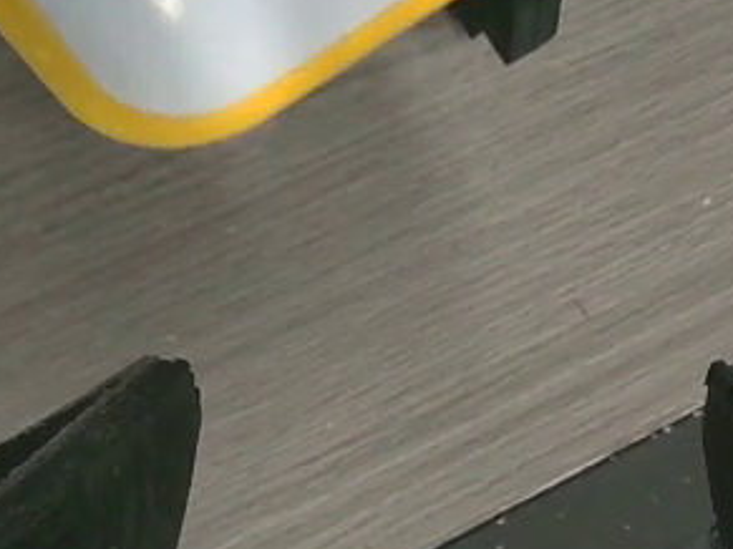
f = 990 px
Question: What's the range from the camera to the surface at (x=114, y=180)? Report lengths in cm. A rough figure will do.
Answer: 20 cm

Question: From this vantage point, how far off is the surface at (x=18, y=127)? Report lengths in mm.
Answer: 191 mm

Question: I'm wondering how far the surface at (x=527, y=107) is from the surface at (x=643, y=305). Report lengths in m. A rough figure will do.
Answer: 0.06 m

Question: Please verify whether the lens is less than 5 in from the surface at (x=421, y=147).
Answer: no

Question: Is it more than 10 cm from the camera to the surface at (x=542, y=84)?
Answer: yes

